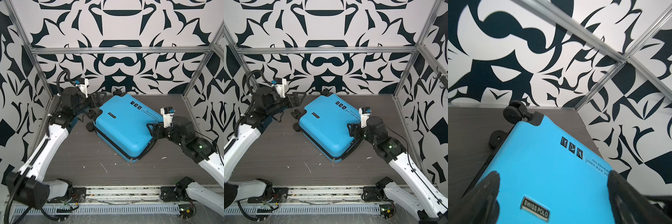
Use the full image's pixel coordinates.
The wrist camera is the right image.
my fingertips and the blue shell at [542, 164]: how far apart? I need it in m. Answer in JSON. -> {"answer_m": 0.196}
